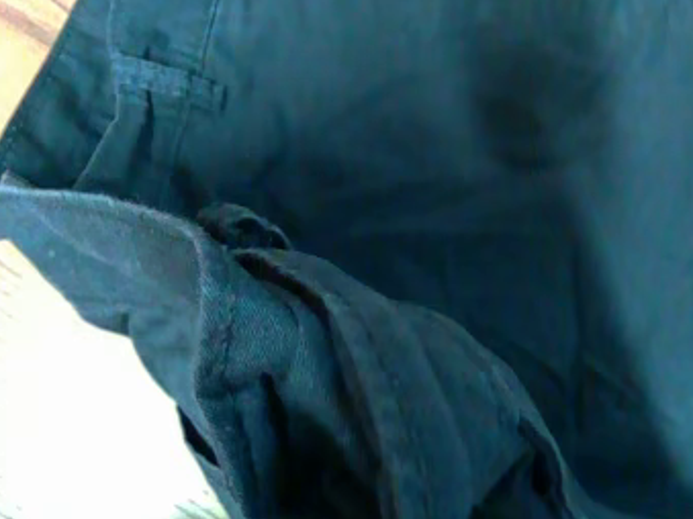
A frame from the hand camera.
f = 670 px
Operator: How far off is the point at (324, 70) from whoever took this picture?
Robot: Estimated at 11.6 inches.
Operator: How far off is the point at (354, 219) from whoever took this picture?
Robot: Estimated at 11.5 inches.
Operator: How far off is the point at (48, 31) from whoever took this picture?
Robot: Estimated at 11.6 inches.
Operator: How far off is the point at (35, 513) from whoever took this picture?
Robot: Estimated at 10.9 inches.
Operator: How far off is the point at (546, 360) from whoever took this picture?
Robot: Estimated at 11.3 inches.
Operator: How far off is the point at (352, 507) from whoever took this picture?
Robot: Estimated at 3.4 inches.
